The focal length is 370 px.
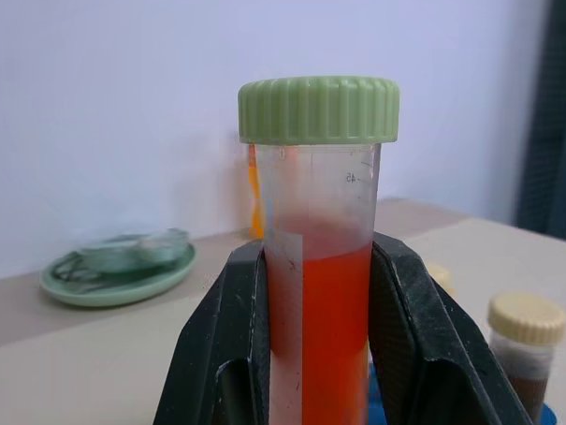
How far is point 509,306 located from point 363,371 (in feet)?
0.461

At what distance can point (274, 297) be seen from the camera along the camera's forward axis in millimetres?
82

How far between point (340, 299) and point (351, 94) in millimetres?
41

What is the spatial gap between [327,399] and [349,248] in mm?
38

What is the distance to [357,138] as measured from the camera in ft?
0.220

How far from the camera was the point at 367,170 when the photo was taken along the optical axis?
0.245 feet

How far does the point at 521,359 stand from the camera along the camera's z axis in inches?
7.30

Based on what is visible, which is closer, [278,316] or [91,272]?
[278,316]

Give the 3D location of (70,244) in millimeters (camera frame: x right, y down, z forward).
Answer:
(-327, 50, 557)

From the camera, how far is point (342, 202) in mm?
73

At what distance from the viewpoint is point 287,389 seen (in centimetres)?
8.7

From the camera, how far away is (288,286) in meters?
0.079

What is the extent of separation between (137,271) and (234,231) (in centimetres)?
25.0

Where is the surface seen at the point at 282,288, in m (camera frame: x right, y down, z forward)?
(0.000, 0.017, 0.080)

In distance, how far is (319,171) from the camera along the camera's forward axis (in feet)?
0.233

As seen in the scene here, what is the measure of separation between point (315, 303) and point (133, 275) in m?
0.441

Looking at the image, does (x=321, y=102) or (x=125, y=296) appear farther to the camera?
(x=125, y=296)

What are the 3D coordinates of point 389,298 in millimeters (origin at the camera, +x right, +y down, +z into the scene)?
(20, 17, 70)

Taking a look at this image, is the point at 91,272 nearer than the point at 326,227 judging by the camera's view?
No

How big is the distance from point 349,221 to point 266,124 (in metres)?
0.025

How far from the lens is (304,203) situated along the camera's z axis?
0.239 feet
